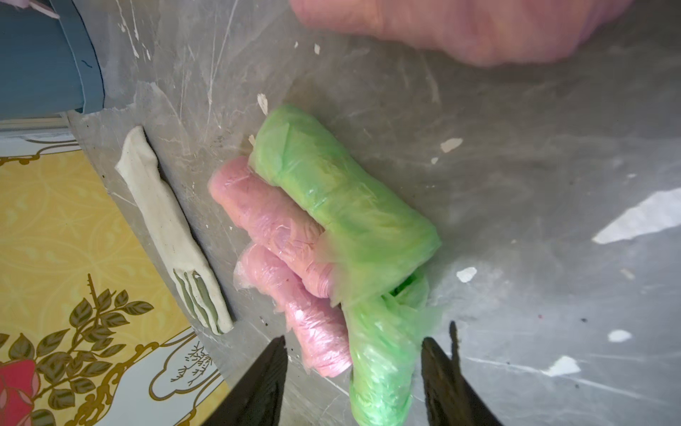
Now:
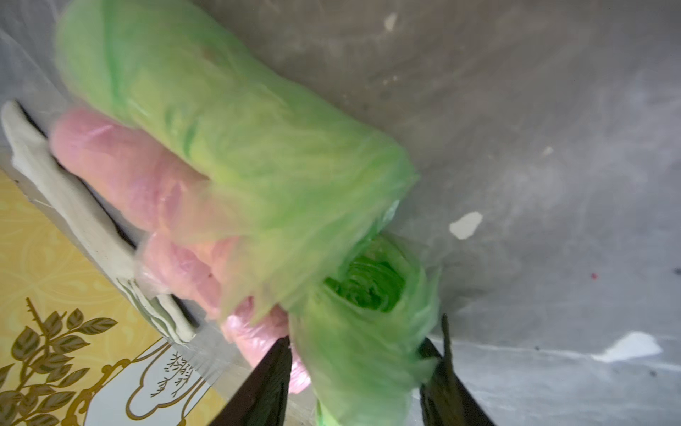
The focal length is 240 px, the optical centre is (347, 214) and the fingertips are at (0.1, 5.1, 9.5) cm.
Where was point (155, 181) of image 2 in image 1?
[274, 216]
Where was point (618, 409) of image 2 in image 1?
[559, 413]
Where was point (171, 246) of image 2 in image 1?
[264, 255]
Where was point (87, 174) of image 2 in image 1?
[227, 203]
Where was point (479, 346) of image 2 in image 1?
[470, 358]
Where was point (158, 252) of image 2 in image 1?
[254, 258]
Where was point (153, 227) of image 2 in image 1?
[264, 242]
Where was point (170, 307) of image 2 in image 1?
[218, 301]
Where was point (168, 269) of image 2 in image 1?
[258, 270]
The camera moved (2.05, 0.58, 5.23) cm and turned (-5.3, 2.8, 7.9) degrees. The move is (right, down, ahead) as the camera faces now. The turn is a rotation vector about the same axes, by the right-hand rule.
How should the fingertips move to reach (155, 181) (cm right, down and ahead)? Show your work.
Same point in image 1: (274, 216)
Lens distortion: small
Without the rotation = (274, 216) rotated by (5.3, -2.8, -7.9) degrees = (260, 205)
Shift in x = 260 - 155 = 105 px
Pixels from centre = 260 - 347 = -87 px
Depth = (focal length * move right - pixels from centre * move ahead) / shift = (240 * 2.05 - (-87) * 5.23) / 105 = (492 - (-455.01)) / 105 = 947.01 / 105 = 9.0 cm
Right of the camera = (x - centre x) * depth / focal length = (155 - 347) * 9.0 / 240 = -7.2 cm
Down from the camera = (y - centre y) * depth / focal length = (181 - 214) * 9.0 / 240 = -1.2 cm
Offset = (right, down, depth) - fingertips = (-7.2, -1.2, 9.0) - (0.1, 5.1, 9.5) = (-7.3, -6.3, -0.5) cm
If I closed now, would that point be between the fingertips? no
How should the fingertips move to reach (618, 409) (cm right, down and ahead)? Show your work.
Same point in image 1: (559, 413)
Lens distortion: small
Without the rotation = (559, 413) rotated by (5.3, -2.8, -7.9) degrees = (548, 345)
Shift in x = 548 - 618 = -70 px
Pixels from centre = 548 - 347 = 201 px
Depth = (focal length * move right - pixels from centre * move ahead) / shift = (240 * 2.05 - 201 * 5.23) / (-70) = (492 - 1051.23) / (-70) = -559.23 / (-70) = 8.0 cm
Right of the camera ≈ 9.0 cm
Down from the camera ≈ 6.1 cm
Offset = (right, down, depth) - fingertips = (9.0, 6.1, 8.0) - (0.1, 5.1, 9.5) = (8.9, 1.0, -1.5) cm
If I closed now, would that point be between the fingertips? no
